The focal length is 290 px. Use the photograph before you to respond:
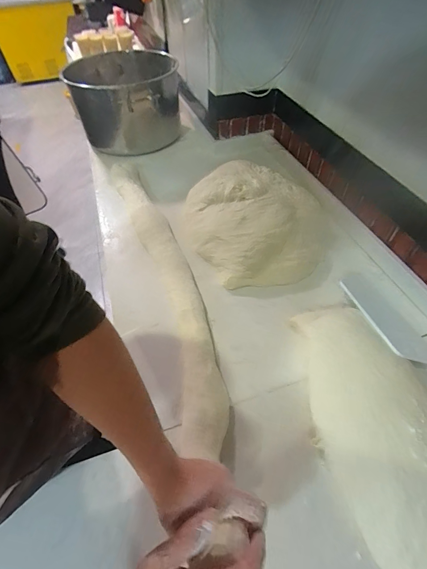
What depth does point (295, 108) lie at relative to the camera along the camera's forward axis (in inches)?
38.90

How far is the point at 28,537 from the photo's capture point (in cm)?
43.1

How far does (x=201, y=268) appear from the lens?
2.560ft

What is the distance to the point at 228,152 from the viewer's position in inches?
45.68

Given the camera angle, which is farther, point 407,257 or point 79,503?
point 407,257

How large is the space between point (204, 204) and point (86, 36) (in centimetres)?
181.3

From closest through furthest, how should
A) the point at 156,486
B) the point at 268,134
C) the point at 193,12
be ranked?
the point at 156,486 → the point at 193,12 → the point at 268,134

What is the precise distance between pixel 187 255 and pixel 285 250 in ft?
0.889

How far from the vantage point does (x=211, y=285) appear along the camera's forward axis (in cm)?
73.9

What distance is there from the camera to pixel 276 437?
0.509 metres

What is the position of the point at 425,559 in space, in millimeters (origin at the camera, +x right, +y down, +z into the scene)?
(268, 348, 369)

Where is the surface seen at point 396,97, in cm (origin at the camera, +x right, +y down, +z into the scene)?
(42.3, -43.2, 67.4)

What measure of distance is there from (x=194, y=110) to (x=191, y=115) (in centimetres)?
3.7

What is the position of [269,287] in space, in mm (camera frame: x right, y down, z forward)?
(135, 7, 709)

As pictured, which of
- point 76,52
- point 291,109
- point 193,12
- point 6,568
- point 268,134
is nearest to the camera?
point 6,568

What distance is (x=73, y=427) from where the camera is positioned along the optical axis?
17.14 inches

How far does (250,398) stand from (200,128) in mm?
1057

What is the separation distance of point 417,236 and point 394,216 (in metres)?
0.072

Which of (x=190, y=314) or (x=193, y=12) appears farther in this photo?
(x=193, y=12)

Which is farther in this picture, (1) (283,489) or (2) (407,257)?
(2) (407,257)

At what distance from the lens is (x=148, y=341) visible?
62.9 cm

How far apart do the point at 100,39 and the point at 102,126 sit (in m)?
1.290

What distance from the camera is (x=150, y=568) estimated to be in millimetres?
268
